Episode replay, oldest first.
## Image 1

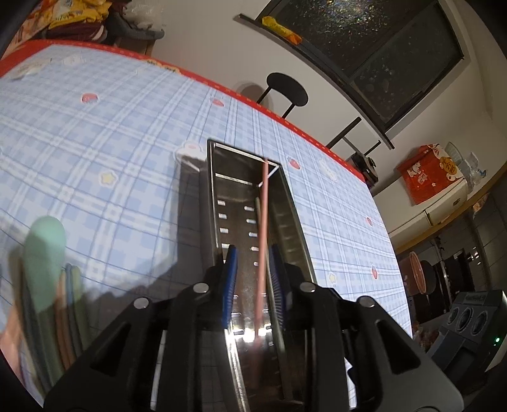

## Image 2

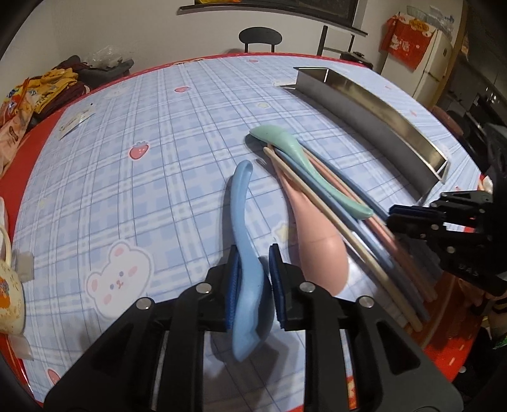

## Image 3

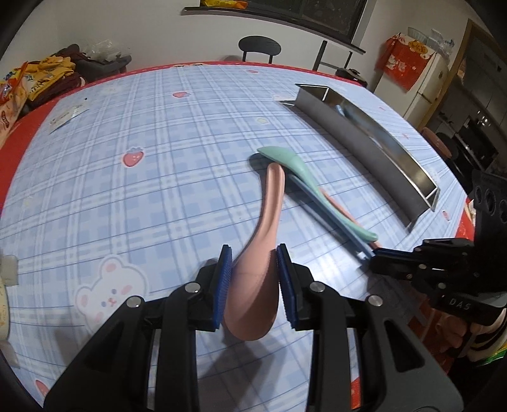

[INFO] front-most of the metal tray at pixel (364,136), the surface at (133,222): The surface at (133,222).
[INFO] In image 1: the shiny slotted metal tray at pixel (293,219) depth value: 19.6 cm.
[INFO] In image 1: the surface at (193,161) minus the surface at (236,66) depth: -69.7 cm.
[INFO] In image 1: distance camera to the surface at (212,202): 14.6 cm.
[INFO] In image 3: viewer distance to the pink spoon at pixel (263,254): 12.1 cm.
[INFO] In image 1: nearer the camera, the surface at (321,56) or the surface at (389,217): The surface at (321,56).
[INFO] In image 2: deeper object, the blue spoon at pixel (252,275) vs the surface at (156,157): The surface at (156,157).
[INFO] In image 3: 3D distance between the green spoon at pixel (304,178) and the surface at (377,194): 11.9 cm.
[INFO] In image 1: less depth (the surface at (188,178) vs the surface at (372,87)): The surface at (188,178).
